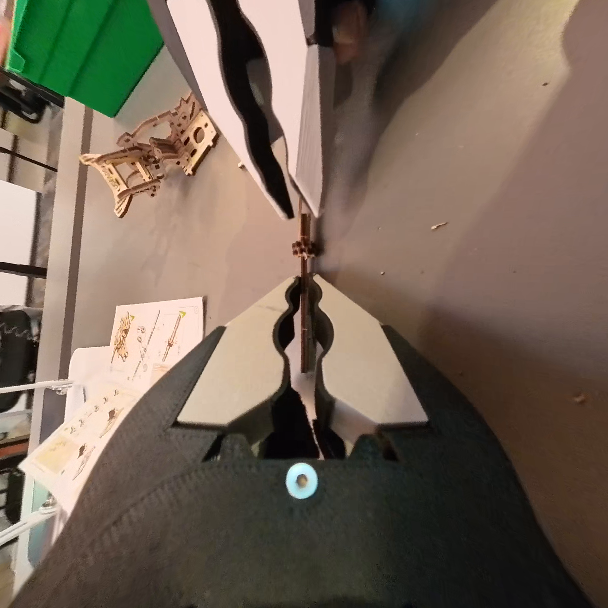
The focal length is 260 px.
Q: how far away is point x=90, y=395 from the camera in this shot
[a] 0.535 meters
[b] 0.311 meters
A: [b]
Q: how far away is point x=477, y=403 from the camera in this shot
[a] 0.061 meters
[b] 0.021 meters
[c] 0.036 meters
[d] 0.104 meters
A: [d]
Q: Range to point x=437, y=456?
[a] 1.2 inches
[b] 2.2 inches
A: [b]
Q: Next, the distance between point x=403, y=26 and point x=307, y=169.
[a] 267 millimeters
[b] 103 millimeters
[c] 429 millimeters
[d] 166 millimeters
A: [b]
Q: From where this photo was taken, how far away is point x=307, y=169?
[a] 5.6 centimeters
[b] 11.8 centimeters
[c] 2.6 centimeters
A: [b]
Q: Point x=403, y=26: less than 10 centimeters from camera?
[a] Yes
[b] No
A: [b]
